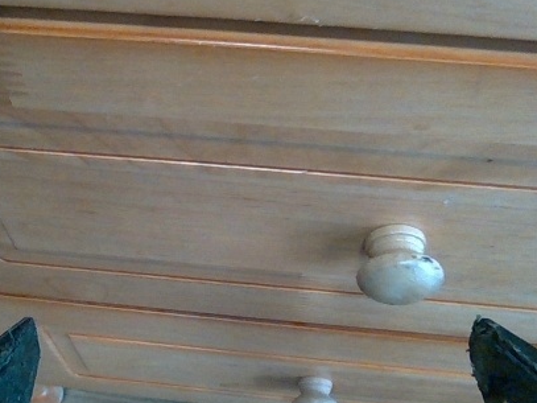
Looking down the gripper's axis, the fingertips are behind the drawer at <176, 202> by 7 centimetres.
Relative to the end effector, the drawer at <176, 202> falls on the left.
